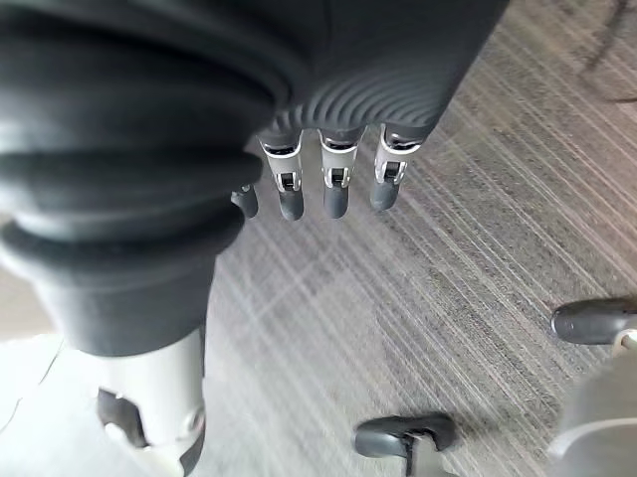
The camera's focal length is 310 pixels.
> how far away is the point at column 568, row 48 from the point at column 528, row 314
(in centimetres) Use a full sentence.
The vector from the point at column 528, row 314 to the point at column 568, row 48 has a length of 43.0cm.
> Guess how far the point at column 528, row 314 is from the lens. (in centimetres) Use a full sentence.
The point at column 528, row 314 lies at roughly 52.8cm from the camera.
> Quick one: the point at column 397, row 345 nearer the lens than the point at column 329, row 142? Answer yes or no.
No
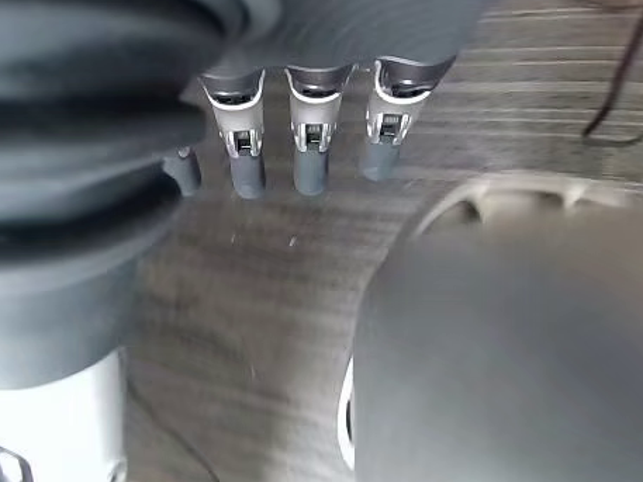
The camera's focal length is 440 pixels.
> how far away is the point at column 208, row 371 from the point at column 54, row 328
(in centimetres) Use a full sentence.
The vector from the point at column 54, row 328 to the point at column 208, row 371 has a length of 72.2cm.
> Guess how far the point at column 248, row 467 is from the lens. (in centimetres) Use a full sentence.
The point at column 248, row 467 lies at roughly 73.4cm from the camera.
> Quick one: the point at column 54, row 328 nearer the lens than the point at column 113, row 420? Answer yes or no.
Yes
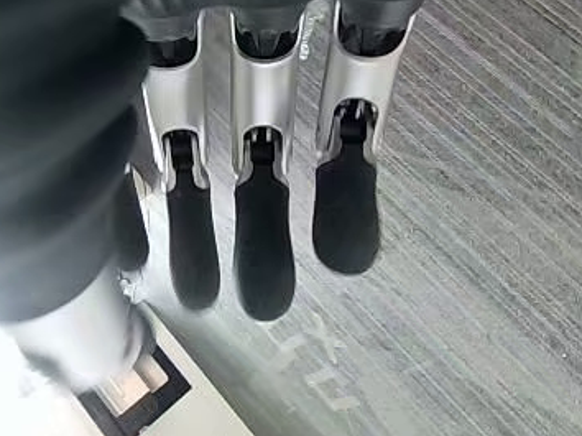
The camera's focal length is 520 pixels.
> how far away is the point at column 515, row 318 from the point at column 4, row 273
(in centimetres) Use a full sentence.
The vector from the point at column 4, row 273 to the point at column 515, row 318 has a length of 116.7cm.
> Guess how far the point at column 344, row 242 is from the lens. (in centimetres) Use a full sentence.
The point at column 344, row 242 lies at roughly 13.7cm from the camera.
> Quick one: the point at column 467, row 372 nearer the lens than the point at column 515, row 318? Answer yes or no.
No
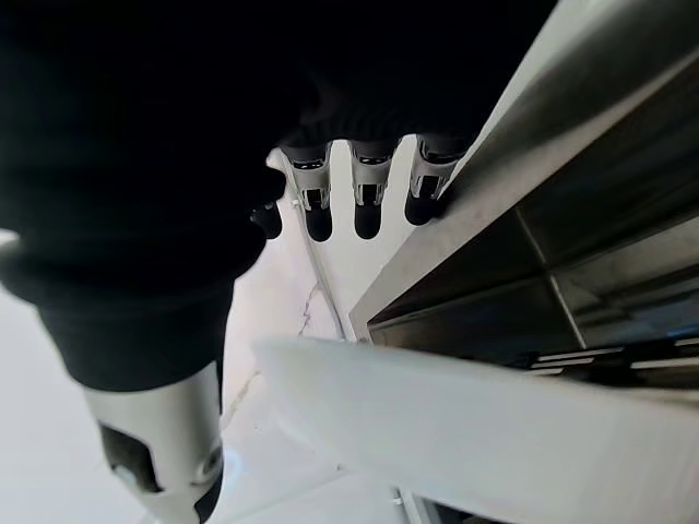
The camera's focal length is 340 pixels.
> how far away is the point at column 392, row 377 from the point at column 638, row 478
(in centimetres) Use a full sentence.
The vector from the point at column 638, row 478 to the point at column 392, row 377 has a length of 5.9cm.
> Guess how far the point at column 392, row 377 is from the lens. (in centimetres) Use a full sentence.
The point at column 392, row 377 lies at roughly 9.3cm from the camera.
> Quick one: the point at column 460, row 140 nearer the lens than the point at column 638, row 478? Answer yes or no.
No
